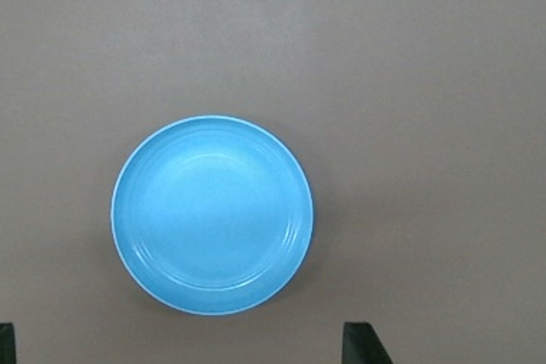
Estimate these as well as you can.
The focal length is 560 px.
remaining stroke from the gripper tips to the blue plate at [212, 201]	39.2 cm
the blue plate left-right offset from the gripper axis	right 0.7 cm
